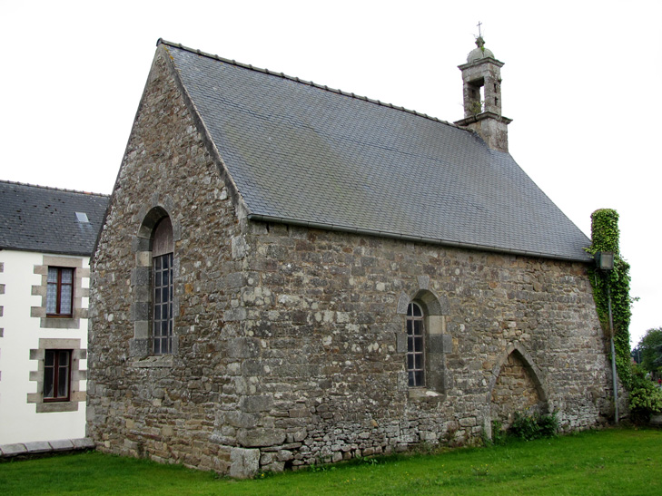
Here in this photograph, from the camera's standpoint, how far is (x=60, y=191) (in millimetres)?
21266

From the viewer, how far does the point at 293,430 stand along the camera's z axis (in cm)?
1043

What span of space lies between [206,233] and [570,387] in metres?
8.34

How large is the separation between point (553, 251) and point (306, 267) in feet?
21.0

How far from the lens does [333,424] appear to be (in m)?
10.9

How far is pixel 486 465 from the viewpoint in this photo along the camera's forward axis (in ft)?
35.6

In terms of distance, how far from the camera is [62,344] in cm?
1911

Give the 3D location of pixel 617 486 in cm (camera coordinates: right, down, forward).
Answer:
(357, 298, 922)

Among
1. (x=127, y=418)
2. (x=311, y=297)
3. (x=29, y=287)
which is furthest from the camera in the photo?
(x=29, y=287)

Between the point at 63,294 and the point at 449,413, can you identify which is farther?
the point at 63,294

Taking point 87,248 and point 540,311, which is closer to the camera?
point 540,311

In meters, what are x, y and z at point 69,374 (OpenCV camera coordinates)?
(-6.85, 3.31, 19.33)

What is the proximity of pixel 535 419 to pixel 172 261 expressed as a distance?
24.8ft

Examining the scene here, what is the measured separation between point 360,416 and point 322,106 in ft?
22.2

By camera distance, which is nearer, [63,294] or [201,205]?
[201,205]

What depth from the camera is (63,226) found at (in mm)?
20109

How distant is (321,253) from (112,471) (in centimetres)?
464

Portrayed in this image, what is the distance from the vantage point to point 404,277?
40.3 feet

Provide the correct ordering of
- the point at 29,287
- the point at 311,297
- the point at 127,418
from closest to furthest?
the point at 311,297, the point at 127,418, the point at 29,287

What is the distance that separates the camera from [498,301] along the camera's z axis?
1383 centimetres

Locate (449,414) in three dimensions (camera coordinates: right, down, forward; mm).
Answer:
(2037, 2861, 12633)

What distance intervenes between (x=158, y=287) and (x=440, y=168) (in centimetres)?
661

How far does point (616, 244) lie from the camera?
53.5 ft
